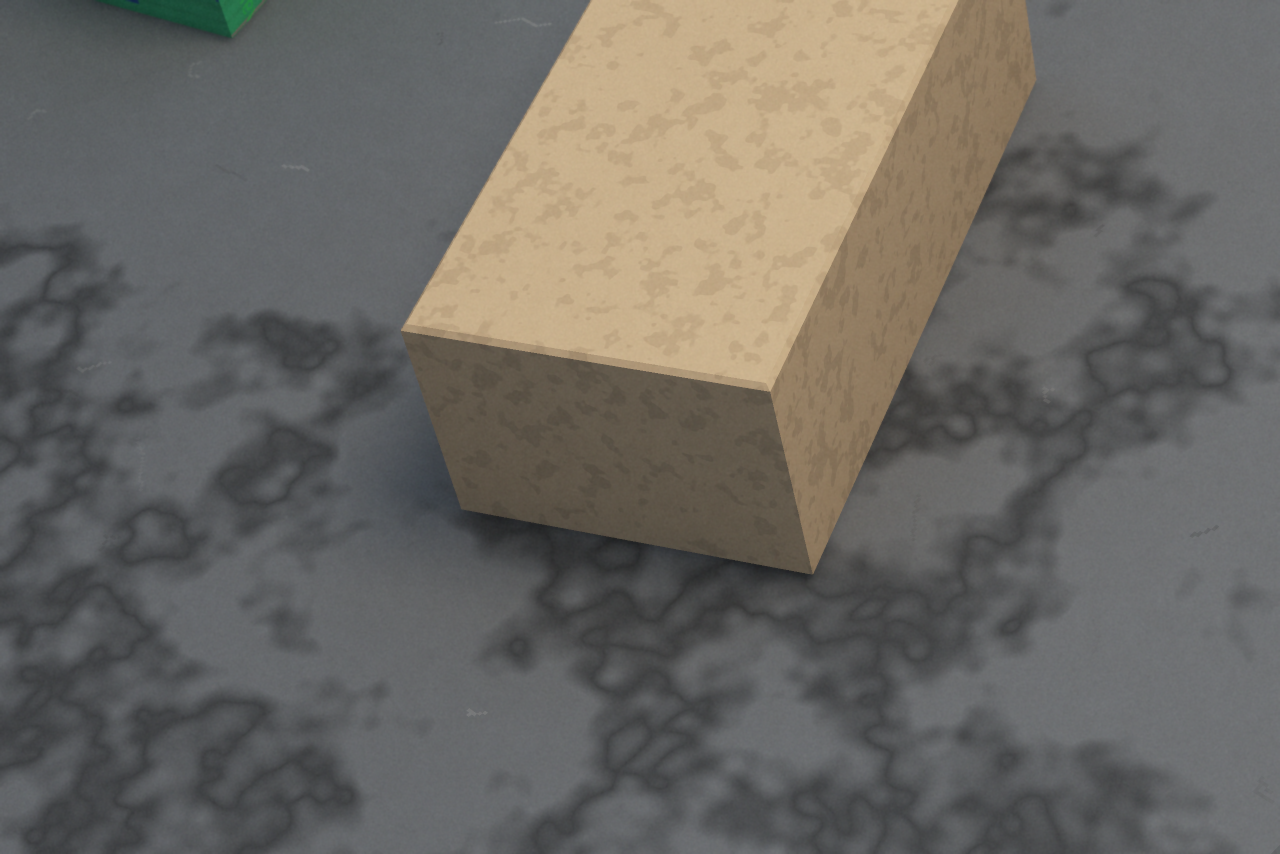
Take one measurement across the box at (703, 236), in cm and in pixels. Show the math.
Physical size ≈ 7.1 cm
Edges: (506, 147), (920, 334)
Apparent size = √((920 − 506)² + (334 − 147)²) = 454 px
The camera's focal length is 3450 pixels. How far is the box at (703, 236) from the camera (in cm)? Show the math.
Distance = focal length × physical size / apparent size = 3450 × 7.1 / 454 = 54.0 cm
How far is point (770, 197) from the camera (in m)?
0.509
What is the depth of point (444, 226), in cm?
58.0
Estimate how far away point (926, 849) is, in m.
0.476
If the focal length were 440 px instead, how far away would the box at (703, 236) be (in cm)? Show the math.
Distance = focal length × physical size / apparent size = 440 × 7.1 / 454 = 6.9 cm
